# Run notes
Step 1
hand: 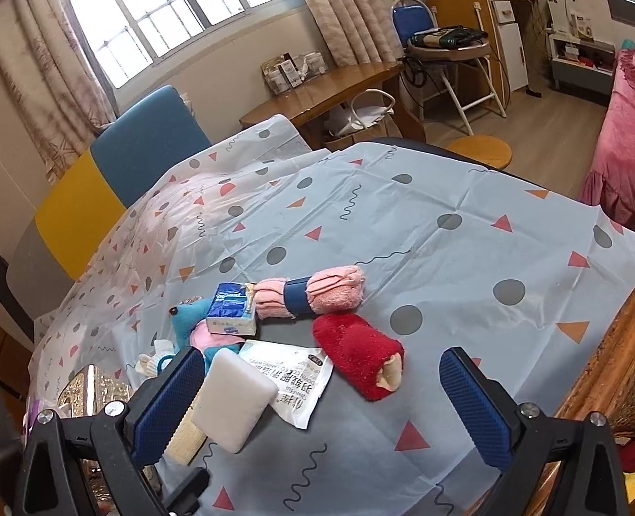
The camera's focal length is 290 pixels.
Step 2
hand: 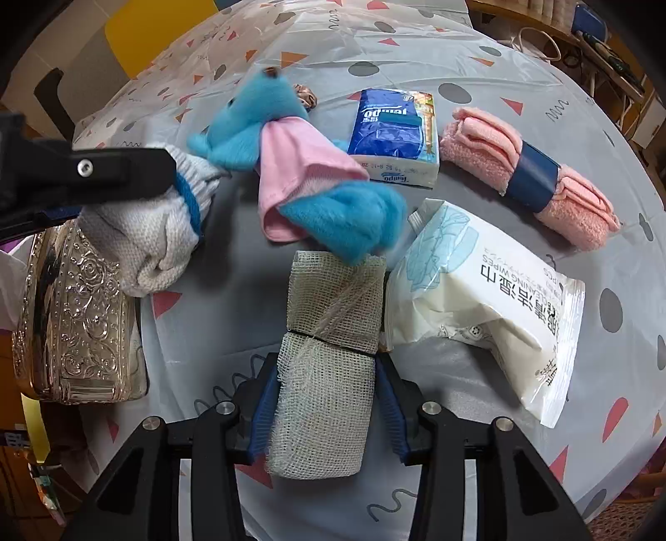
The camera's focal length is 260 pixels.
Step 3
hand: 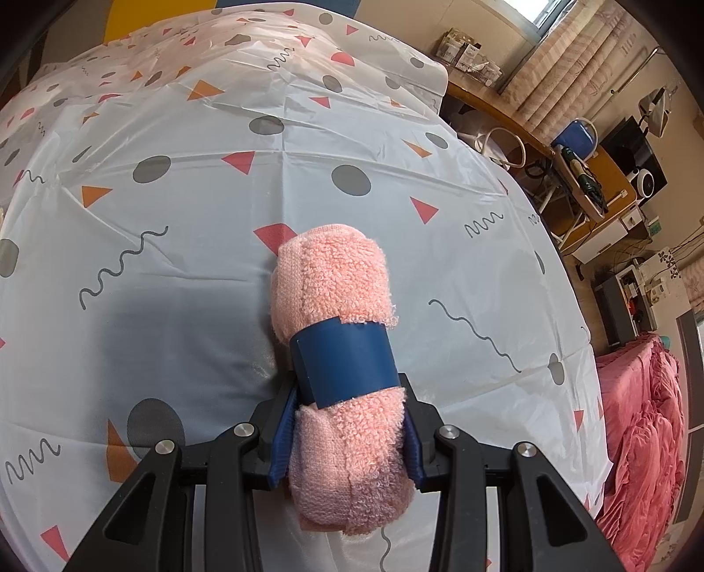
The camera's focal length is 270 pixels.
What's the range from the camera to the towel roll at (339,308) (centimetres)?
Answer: ~10.2 cm
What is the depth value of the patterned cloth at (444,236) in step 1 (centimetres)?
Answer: ~30.2 cm
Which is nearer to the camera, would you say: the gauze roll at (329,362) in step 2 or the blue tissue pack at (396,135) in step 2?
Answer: The gauze roll
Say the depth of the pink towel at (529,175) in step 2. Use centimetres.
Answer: ~9.5 cm
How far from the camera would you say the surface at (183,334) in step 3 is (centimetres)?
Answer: ~11.4 cm
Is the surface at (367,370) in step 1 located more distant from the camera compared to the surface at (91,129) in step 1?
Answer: Nope
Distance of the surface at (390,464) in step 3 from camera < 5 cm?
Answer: Nope
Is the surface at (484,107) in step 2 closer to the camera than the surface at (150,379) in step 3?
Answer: Nope
